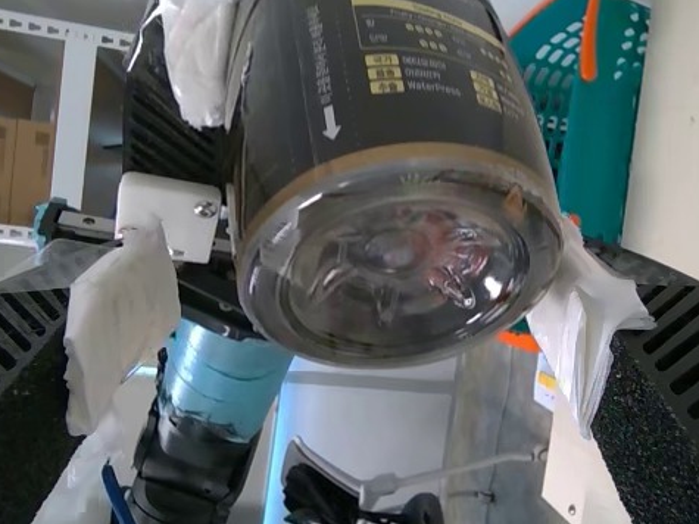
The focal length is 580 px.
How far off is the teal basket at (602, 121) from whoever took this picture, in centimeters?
It's roughly 51.3 cm from the lens.
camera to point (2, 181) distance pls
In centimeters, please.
Looks like 106.7 cm.
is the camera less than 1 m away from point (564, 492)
yes
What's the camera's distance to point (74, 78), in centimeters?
Estimated at 103.9 cm.
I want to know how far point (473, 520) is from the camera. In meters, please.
The camera is 2.357 m from point (473, 520).
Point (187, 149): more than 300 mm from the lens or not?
no
